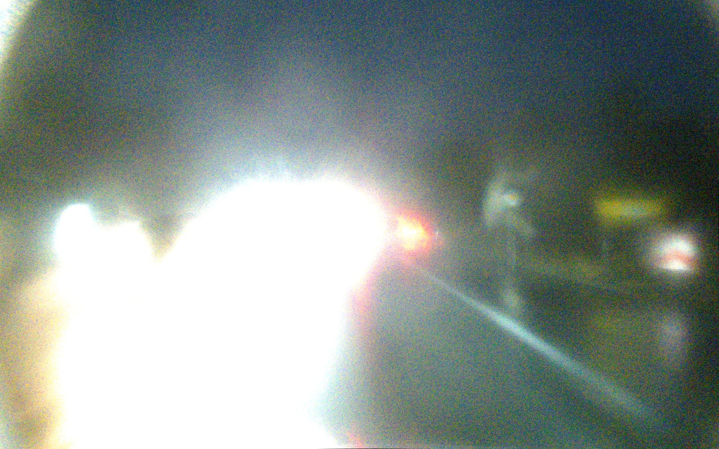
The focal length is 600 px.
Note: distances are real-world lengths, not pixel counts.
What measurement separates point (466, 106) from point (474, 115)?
0.51 metres

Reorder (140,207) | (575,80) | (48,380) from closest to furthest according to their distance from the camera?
(48,380) < (140,207) < (575,80)

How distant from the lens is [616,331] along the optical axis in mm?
17292

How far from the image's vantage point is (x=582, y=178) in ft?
60.9

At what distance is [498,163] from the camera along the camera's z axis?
27.1 meters

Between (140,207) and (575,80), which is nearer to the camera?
(140,207)

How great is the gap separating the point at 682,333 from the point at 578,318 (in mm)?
2879

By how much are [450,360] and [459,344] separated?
884mm

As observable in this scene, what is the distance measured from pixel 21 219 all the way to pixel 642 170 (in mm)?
25512

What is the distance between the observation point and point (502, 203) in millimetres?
27152

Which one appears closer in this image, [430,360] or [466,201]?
[430,360]

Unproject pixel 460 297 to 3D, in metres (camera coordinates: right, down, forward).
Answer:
(1.99, 1.54, 12.66)

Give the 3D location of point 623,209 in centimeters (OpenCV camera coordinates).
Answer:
(782, -33, 1832)

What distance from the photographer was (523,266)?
1057 inches

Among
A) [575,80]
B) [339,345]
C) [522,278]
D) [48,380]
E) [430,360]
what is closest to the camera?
[48,380]

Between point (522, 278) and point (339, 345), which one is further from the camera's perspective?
point (522, 278)

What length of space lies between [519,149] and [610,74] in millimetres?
8902

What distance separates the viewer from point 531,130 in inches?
1049

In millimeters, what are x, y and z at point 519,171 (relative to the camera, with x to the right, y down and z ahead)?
(6871, -2102, 26935)

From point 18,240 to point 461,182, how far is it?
63.0ft

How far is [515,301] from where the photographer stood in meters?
27.0

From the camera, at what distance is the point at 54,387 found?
5438mm

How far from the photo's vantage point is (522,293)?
26.9 meters
